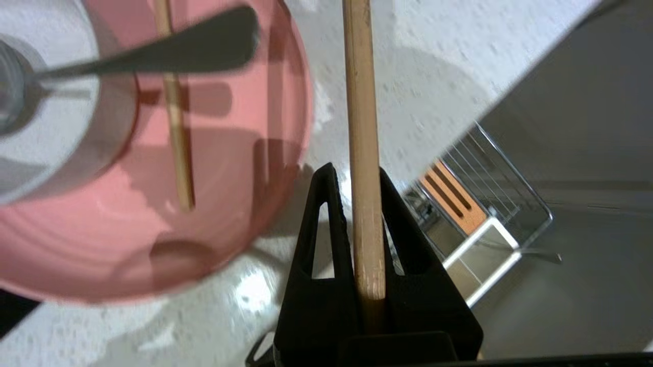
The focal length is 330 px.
Tell me the distance from the viewpoint to point (72, 351).
Answer:
~0.197 m
Based on this photo, what's the distance between the large flat pale-pink oval plate at (230, 204) and point (72, 351)?
Answer:
~0.135 m
Estimate, in the real 3D scene, the distance from point (207, 254) to point (110, 173).
Answer:
~0.070 m
Estimate the real-world distance between point (277, 154) and point (248, 201).
Answer:
~0.030 m
